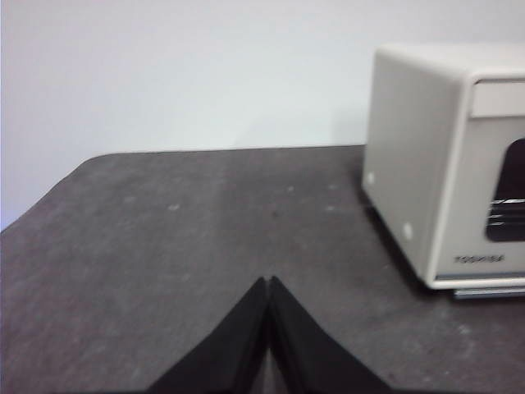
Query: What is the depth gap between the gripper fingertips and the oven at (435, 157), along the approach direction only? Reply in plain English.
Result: Moving straight along its axis, the tool tip reaches the level of the oven at (435, 157) after 17.6 centimeters.
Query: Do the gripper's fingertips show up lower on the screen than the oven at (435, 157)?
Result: Yes.
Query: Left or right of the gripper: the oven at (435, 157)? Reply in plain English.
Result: For alignment with the oven at (435, 157), the direction of travel is right.
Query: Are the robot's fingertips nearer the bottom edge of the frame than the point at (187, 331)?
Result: No.
